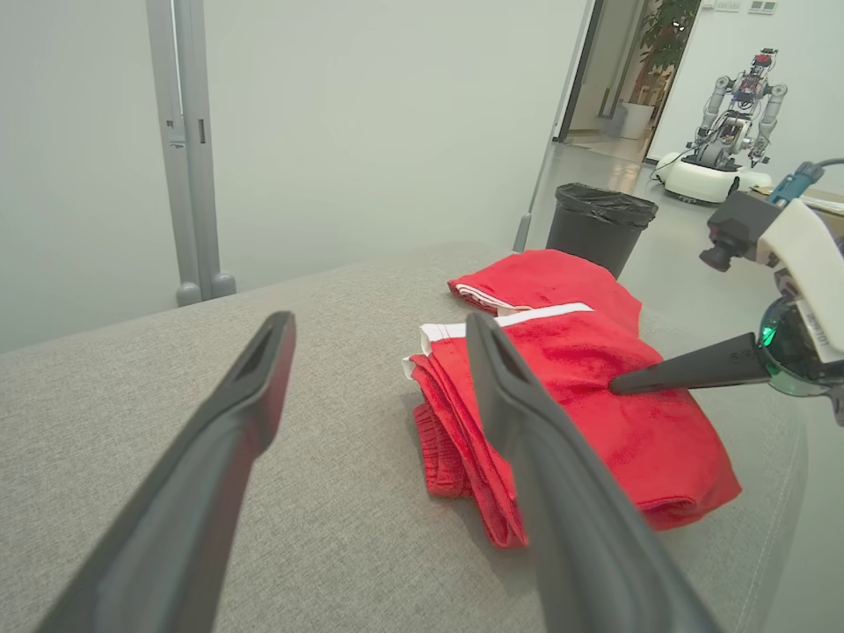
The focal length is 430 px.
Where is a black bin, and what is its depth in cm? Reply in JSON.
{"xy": [600, 219], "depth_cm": 118.1}
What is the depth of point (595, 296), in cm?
48.6
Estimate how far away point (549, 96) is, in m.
1.16
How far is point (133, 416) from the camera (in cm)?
29.8
